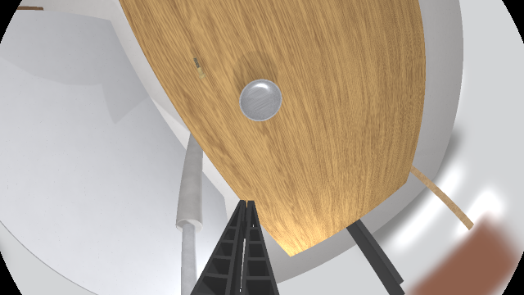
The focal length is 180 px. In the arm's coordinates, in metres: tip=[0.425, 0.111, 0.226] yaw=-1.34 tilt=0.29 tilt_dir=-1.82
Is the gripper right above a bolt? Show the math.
Bolt: at (199, 69)
Where the gripper would land: (221, 98)
Gap right in the image ≈ -0.040 m
Gap up in the image ≈ 0.067 m
Image right, in the arm's axes = (cos(yaw), sin(yaw)) = (cos(-1.34), sin(-1.34)) = (0.229, -0.973)
Image up, in the arm's axes = (-sin(yaw), cos(yaw)) = (0.973, 0.229)
Move = gap right · image right + gap up · image up = -0.040 · (0.229, -0.973) + 0.067 · (0.973, 0.229) = (0.056, 0.054) m
New position = tip + move = (0.425, 0.111) + (0.056, 0.054) = (0.481, 0.165) m
Distance to move = √(0.056² + 0.054²) = 0.078 m
Lined up (within 0.02 m)? 0.078 ≥ 0.02, so no
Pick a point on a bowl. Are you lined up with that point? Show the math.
Bowl: at (260, 100)
Where the gripper would land: (221, 98)
Gap right in the image ≈ 0.082 m
Gap up in the image ≈ -0.011 m
Image right, in the arm's axes = (cos(yaw), sin(yaw)) = (cos(-1.34), sin(-1.34)) = (0.229, -0.973)
Image up, in the arm's axes = (-sin(yaw), cos(yaw)) = (0.973, 0.229)
Move = gap right · image right + gap up · image up = 0.082 · (0.229, -0.973) + (-0.011) · (0.973, 0.229) = (0.008, -0.082) m
New position = tip + move = (0.425, 0.111) + (0.008, -0.082) = (0.433, 0.029) m
Distance to move = √(0.008² + (-0.082)²) = 0.082 m
Lined up (within 0.02 m)? 0.082 ≥ 0.02, so no
